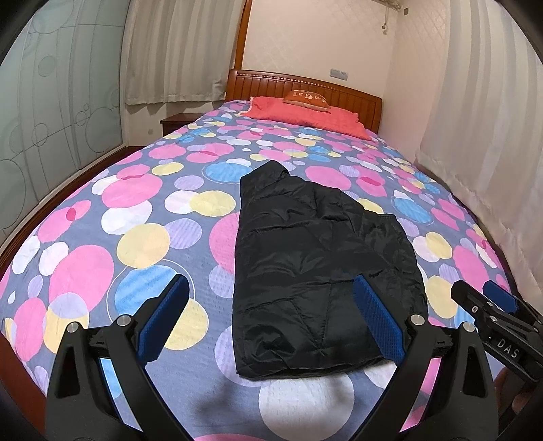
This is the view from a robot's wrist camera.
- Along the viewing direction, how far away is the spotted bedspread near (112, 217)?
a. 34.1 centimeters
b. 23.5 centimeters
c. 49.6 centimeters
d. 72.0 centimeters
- a
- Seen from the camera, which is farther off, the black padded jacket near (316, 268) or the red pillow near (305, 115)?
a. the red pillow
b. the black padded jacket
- a
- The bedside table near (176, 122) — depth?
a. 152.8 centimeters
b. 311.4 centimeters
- a
